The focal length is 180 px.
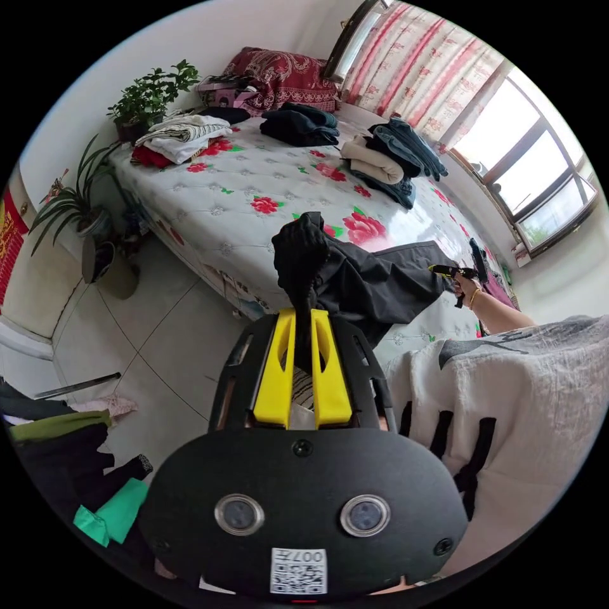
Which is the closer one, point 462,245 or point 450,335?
point 450,335

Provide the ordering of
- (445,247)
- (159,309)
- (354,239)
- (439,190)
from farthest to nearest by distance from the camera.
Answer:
(439,190)
(159,309)
(445,247)
(354,239)

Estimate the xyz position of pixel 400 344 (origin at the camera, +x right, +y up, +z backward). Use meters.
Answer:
(0.251, -0.094, -0.431)

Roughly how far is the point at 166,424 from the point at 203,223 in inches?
45.73

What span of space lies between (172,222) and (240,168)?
12.24 inches

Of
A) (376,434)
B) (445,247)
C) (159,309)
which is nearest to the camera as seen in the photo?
(376,434)

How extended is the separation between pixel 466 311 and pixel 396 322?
54.6 cm

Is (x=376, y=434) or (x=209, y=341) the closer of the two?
(x=376, y=434)

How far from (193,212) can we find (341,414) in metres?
0.553

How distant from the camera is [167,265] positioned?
3.536 ft

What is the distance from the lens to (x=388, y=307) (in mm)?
438

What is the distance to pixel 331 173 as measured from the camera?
2.139ft

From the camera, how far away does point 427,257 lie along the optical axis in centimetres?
62.1

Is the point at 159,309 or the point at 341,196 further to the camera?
the point at 159,309

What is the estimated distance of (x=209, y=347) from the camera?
1.008 m

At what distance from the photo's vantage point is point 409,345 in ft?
1.446

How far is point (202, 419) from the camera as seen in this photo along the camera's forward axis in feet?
2.797

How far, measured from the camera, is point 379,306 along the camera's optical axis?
424 mm

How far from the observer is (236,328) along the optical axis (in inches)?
42.94

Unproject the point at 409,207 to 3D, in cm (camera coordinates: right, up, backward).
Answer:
(52.9, 52.0, -73.9)

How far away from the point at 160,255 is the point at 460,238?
7.361 feet

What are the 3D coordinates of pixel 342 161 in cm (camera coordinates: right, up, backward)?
(19.5, 78.7, -74.9)

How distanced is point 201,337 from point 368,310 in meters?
1.028
